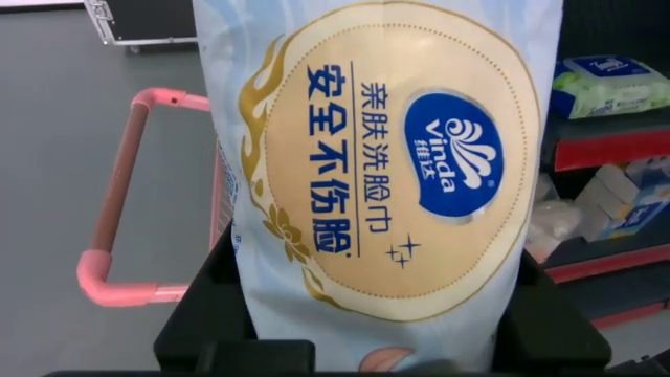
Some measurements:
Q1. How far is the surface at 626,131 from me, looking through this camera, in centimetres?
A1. 45.1 centimetres.

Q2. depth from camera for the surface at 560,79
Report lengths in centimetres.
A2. 45.3 centimetres.

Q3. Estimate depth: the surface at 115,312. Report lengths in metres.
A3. 1.242 metres.

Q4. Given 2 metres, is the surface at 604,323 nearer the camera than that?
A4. Yes.

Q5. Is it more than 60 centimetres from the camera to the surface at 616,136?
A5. No.

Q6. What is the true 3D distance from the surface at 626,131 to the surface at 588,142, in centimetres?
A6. 6.0 centimetres.

